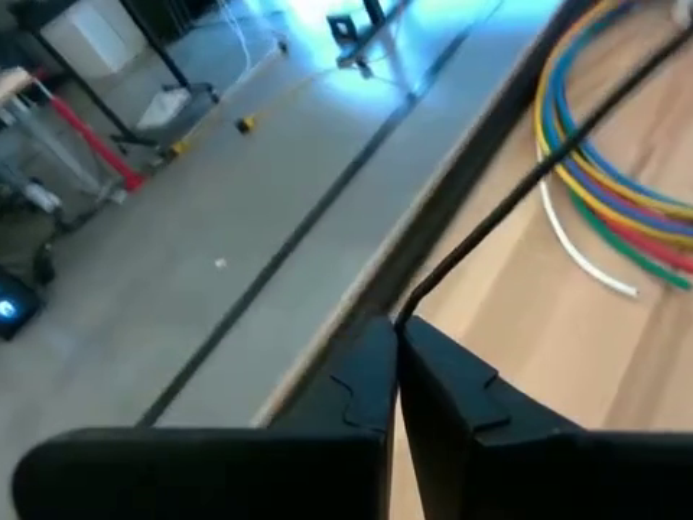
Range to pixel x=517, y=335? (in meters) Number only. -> 0.27
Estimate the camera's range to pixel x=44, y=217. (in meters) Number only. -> 2.78
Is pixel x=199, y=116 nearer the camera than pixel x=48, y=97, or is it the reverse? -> pixel x=48, y=97
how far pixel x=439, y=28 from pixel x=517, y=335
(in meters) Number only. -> 2.50
